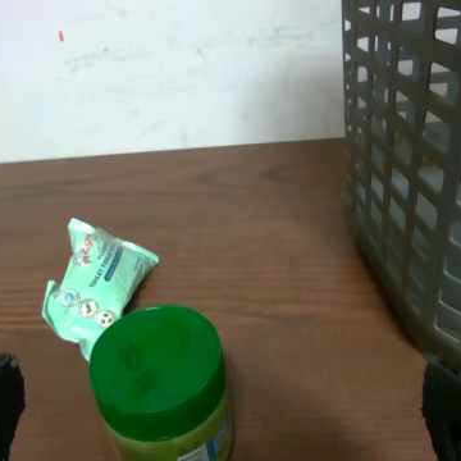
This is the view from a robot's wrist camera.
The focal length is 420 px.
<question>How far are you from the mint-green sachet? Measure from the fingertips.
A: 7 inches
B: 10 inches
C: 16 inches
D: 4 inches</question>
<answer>B: 10 inches</answer>
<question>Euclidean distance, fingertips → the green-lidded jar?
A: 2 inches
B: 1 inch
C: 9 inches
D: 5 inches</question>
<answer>D: 5 inches</answer>
